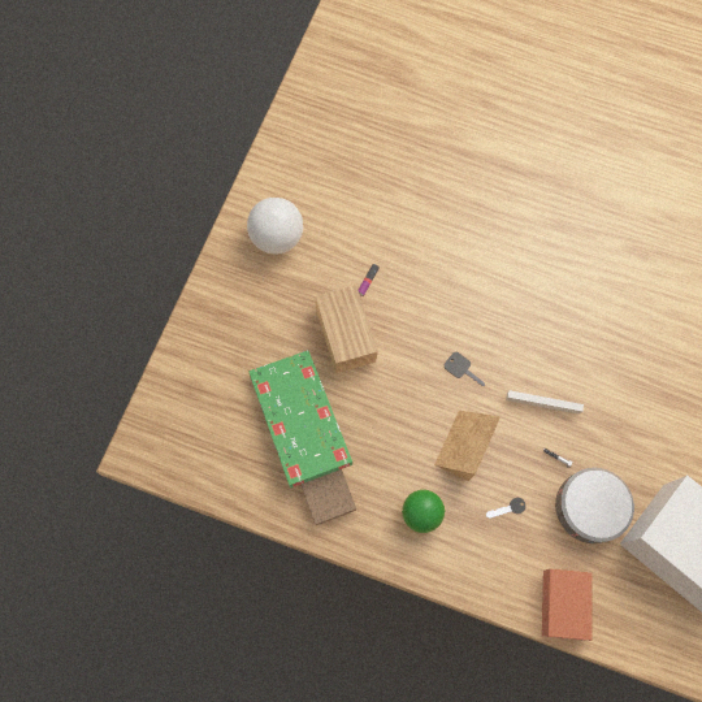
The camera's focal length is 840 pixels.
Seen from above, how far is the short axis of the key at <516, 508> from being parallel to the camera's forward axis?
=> 26 deg
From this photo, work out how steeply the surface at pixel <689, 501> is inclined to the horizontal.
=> 0 deg
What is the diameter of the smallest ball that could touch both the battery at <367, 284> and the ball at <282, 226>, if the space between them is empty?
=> 4 inches
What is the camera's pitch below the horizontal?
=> 72 deg
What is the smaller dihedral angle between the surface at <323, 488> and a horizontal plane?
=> 0 deg
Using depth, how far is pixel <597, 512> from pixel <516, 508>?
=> 4 inches
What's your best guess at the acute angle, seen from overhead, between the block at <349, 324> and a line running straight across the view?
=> 73 deg
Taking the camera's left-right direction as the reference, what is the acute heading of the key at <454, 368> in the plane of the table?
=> 39 deg
